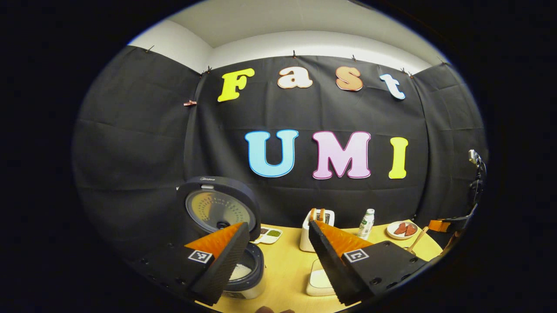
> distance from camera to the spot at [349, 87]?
28.4 inches
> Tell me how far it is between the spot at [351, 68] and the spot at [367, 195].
39.3 inches
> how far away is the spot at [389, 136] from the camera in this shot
25.4 inches
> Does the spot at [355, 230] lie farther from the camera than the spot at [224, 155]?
no
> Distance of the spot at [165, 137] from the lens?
27.8 inches
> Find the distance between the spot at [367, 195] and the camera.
26.8 inches
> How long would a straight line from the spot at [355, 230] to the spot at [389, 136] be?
26.3 inches
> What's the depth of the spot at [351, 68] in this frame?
27.8 inches
